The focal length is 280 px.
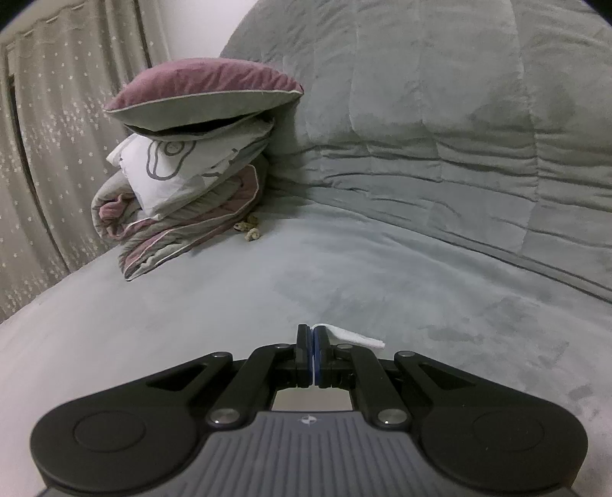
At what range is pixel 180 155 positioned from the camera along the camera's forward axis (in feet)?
1.905

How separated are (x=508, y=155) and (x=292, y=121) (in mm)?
451

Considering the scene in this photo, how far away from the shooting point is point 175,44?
1.616 metres

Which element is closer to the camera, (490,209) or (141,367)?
(490,209)

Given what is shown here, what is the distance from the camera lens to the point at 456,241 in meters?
0.325

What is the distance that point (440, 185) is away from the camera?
1.141 ft

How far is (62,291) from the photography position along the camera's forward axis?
0.812 m

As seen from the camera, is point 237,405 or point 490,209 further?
point 490,209

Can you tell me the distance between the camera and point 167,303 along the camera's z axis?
18.56 inches

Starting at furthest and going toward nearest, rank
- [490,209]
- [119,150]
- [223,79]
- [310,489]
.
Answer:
[119,150], [223,79], [490,209], [310,489]

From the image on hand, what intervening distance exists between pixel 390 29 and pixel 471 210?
293 mm

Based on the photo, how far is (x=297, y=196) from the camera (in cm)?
67.6

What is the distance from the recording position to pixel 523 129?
0.677ft

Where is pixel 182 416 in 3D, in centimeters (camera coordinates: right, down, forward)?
(-2.8, 3.4, 5.3)

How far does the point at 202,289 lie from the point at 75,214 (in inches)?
79.11

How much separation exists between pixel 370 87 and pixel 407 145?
4.32 inches

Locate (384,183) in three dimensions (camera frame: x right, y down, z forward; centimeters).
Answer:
(12.4, -13.1, 43.7)

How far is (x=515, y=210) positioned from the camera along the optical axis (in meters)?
0.257

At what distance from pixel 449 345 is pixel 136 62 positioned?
2568 mm

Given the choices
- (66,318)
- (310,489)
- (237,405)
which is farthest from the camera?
(66,318)

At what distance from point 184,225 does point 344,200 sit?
0.418 m

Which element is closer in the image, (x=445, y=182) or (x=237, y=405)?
(x=237, y=405)

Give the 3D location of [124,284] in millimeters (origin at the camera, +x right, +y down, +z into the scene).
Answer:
(-480, 51, 638)
